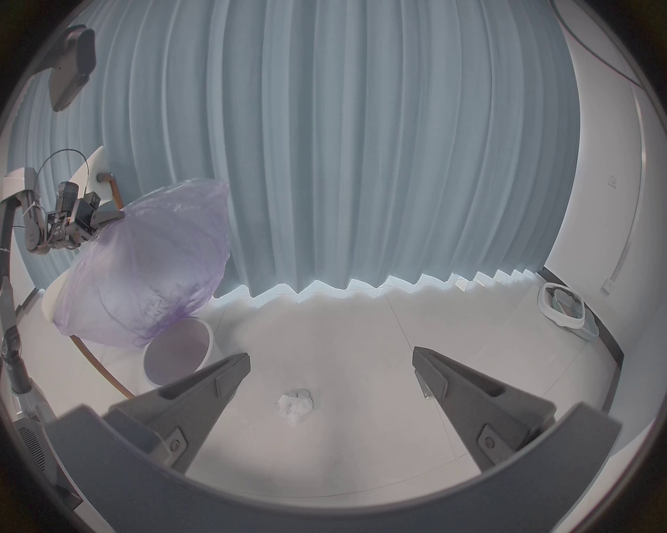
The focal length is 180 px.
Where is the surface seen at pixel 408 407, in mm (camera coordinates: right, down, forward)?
(213, 409, 423)

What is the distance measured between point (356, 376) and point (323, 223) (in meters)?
0.56

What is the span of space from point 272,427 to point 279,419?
33 millimetres

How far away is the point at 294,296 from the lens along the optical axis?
830mm

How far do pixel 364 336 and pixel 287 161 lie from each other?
0.66 meters

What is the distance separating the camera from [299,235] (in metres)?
0.68

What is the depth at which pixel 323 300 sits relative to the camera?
0.81m

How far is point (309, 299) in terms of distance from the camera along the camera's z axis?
81.5cm

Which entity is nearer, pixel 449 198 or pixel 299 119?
pixel 299 119

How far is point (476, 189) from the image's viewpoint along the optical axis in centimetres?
57.7

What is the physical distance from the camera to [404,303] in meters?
0.80

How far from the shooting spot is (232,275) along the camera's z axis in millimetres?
778

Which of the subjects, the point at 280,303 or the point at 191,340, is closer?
the point at 191,340

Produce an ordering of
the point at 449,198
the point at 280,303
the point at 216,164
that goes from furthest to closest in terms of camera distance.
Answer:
the point at 280,303, the point at 449,198, the point at 216,164

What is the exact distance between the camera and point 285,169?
1.725 ft

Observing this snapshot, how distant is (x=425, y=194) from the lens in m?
0.62

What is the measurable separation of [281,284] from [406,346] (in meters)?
0.62

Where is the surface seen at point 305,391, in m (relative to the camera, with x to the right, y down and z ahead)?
(-0.088, 0.373, 0.470)

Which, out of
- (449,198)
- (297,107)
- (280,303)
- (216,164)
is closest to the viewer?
(297,107)

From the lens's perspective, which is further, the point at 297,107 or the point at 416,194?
the point at 416,194

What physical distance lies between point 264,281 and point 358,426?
66.9cm

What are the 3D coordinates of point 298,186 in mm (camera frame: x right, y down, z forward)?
(-122, -270, 575)

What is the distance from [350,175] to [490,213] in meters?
0.64
